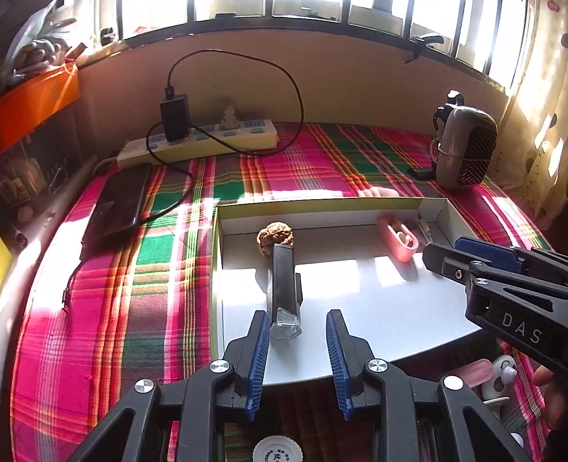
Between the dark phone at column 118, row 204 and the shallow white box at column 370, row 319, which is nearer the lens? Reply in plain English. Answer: Of the dark phone at column 118, row 204 and the shallow white box at column 370, row 319, the one nearer the lens is the shallow white box.
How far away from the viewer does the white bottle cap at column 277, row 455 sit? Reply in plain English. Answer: The distance between the lens and the white bottle cap at column 277, row 455 is 9.3 centimeters.
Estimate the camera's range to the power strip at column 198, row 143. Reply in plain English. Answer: The estimated depth of the power strip at column 198, row 143 from the camera is 34.5 centimeters.
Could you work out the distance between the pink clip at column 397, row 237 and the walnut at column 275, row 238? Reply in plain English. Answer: The vector from the pink clip at column 397, row 237 to the walnut at column 275, row 238 has a length of 11.2 centimeters.
